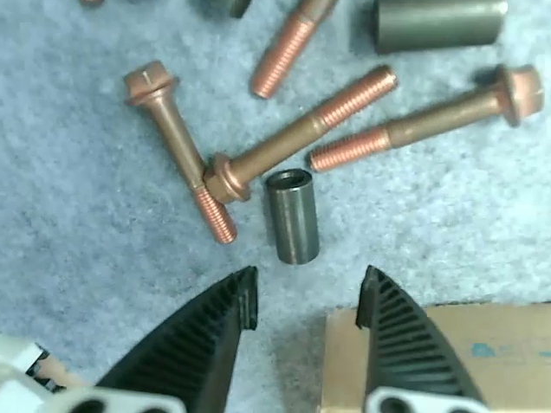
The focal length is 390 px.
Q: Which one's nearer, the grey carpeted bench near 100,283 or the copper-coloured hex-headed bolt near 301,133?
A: The copper-coloured hex-headed bolt.
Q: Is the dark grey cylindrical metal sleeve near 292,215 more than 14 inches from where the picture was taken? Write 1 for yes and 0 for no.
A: 0
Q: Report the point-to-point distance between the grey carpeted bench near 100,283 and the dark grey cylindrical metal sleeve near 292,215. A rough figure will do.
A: 4 inches.
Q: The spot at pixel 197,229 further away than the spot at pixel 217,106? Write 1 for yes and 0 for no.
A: 1
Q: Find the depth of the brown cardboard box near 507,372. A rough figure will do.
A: 5 inches.
